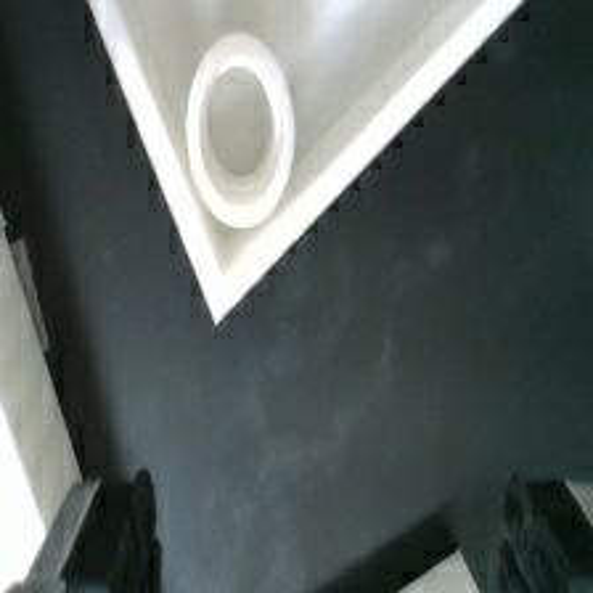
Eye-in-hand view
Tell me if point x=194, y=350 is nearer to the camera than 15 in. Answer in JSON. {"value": true}
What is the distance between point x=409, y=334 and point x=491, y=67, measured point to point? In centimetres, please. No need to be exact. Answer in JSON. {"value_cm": 7}
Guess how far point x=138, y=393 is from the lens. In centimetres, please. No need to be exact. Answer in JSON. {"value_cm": 16}
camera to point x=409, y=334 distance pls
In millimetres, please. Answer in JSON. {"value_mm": 184}
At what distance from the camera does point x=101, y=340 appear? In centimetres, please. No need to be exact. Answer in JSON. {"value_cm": 16}
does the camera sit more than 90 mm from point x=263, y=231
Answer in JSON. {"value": true}
